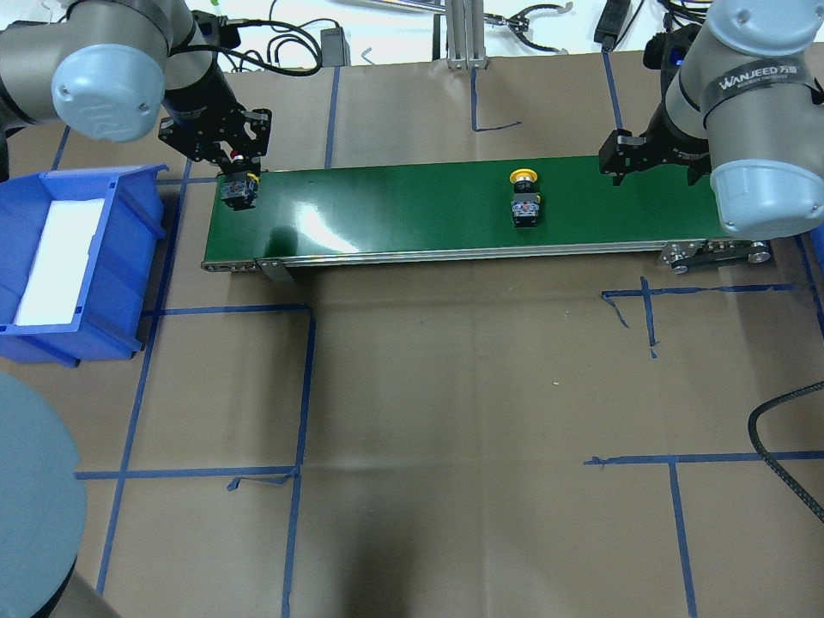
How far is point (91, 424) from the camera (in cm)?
83.7
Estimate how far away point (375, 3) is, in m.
1.25
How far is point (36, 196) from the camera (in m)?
0.94
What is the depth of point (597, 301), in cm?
87.4
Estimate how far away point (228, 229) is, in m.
0.87
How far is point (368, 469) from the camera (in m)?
0.79
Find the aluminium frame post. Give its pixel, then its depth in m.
(465, 18), 0.971 m
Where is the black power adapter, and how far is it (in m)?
(613, 15), 1.207 m
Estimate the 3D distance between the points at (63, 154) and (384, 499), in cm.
82.9
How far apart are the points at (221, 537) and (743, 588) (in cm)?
64.6
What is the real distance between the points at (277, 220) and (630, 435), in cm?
58.1
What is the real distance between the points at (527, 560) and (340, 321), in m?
0.42
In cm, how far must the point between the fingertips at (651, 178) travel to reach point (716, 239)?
16.1
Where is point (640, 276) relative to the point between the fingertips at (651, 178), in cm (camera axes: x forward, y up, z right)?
13.8, -11.5, 2.8
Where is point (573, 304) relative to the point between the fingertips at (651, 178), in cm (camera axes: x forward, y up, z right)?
12.6, -15.6, -7.3
